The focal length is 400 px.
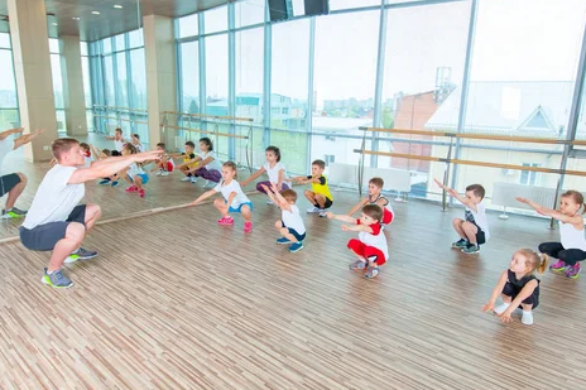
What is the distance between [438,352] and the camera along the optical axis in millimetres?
2499

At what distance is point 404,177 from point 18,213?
17.3 ft

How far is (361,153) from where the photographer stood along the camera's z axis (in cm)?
669

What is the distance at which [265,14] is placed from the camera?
692 cm

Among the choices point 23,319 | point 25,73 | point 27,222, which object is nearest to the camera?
point 23,319

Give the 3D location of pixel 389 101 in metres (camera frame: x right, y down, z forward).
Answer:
(1.62, -1.57, 6.77)

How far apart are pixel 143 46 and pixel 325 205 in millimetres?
3261

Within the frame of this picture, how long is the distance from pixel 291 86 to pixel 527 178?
13.7 feet

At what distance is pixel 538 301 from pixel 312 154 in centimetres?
513

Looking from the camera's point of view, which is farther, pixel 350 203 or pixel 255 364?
pixel 350 203

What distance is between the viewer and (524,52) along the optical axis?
215 inches

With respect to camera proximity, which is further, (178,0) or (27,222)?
(178,0)

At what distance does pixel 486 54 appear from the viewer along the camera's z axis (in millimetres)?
5764

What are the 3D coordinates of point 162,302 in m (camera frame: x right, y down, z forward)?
(-0.99, 0.81, 3.06)

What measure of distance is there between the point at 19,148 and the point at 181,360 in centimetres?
354

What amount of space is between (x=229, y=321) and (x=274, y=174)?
3134 mm

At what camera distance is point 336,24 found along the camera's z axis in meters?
7.15

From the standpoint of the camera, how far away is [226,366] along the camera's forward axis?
2.31 meters

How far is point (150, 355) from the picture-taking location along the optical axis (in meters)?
2.40

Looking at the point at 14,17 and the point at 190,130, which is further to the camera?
the point at 190,130

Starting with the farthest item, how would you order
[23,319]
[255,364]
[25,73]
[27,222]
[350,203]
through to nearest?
[350,203], [25,73], [27,222], [23,319], [255,364]

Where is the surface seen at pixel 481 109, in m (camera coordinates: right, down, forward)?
(2.77, -1.26, 5.90)

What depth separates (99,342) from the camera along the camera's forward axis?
99.3 inches
